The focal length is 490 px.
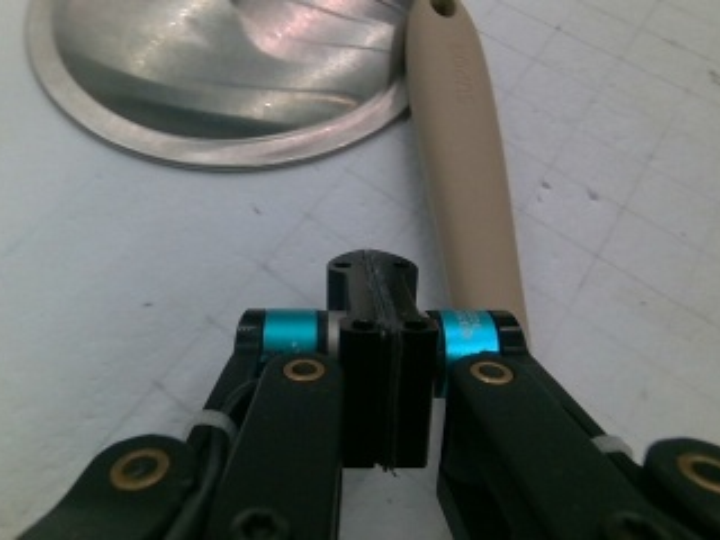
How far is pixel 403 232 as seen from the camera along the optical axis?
0.137m

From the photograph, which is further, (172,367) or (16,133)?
(16,133)

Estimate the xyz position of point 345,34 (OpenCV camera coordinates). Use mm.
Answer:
(-5, -79, 163)

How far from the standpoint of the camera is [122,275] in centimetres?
12.2

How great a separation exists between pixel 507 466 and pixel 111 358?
96 millimetres

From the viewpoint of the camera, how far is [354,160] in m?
0.146

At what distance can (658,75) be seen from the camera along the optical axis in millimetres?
176

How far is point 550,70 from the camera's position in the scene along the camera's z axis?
0.172 m

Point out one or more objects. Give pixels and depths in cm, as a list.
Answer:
- spoon handle (466, 169): 13.2 cm

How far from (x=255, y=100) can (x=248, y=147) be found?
0.018 metres

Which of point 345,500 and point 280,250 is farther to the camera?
point 280,250

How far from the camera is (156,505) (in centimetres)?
4.6

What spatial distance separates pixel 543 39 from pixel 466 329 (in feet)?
0.478

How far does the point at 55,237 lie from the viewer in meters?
0.125

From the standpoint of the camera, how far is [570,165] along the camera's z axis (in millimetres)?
154

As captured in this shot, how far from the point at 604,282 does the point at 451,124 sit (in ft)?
0.194

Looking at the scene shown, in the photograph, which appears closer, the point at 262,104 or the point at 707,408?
the point at 707,408

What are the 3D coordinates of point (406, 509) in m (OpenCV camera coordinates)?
(0.010, 0.051, 0.106)
